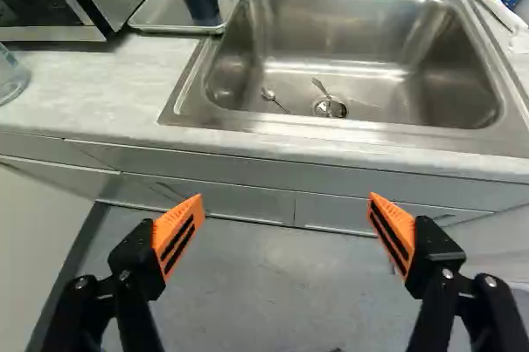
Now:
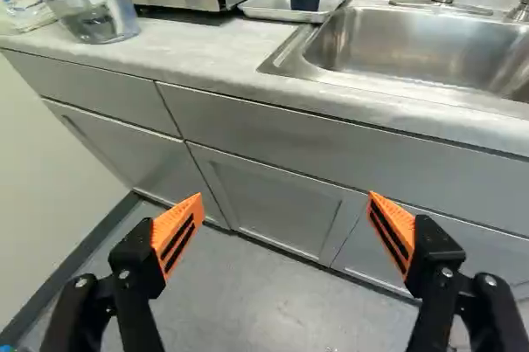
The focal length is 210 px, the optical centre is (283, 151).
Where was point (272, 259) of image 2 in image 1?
[247, 230]
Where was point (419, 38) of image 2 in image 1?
[330, 19]
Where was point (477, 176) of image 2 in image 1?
[357, 180]
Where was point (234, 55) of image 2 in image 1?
[135, 101]
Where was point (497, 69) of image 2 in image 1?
[403, 41]
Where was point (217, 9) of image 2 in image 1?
[102, 39]
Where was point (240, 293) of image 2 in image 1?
[225, 263]
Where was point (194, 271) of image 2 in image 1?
hidden
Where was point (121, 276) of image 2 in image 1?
on the gripper
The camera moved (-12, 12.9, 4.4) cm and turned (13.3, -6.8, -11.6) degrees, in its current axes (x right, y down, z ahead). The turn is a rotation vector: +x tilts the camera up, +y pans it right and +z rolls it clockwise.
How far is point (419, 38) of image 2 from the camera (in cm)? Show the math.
Same point in image 1: (330, 19)
Lens distortion: small
With the camera's turn undone = (330, 19) rotated by (-13.3, 6.8, 11.6) degrees = (370, 89)
Shift in y = 89 − 38 = 51 px
Pixels from centre = 89 − 151 = -62 px
Depth = (focal length × move down − pixels from centre × move ahead) / shift = (210 × 12.9 − (-62) × 4.4) / 51 = (2709 − (-272.8)) / 51 = 2981.8 / 51 = 58.5 cm
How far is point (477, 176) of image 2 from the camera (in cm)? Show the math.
Same point in image 1: (357, 180)
Lens distortion: small
With the camera's turn undone = (357, 180) rotated by (-13.3, 6.8, 11.6) degrees = (379, 254)
Shift in x = 379 − 477 = -98 px
Pixels from centre = 379 − 283 = 96 px
Depth = (focal length × move right − pixels from centre × move ahead) / shift = (210 × (-12) − 96 × 4.4) / (-98) = (-2520 − 422.4) / (-98) = -2942.4 / (-98) = 30.0 cm
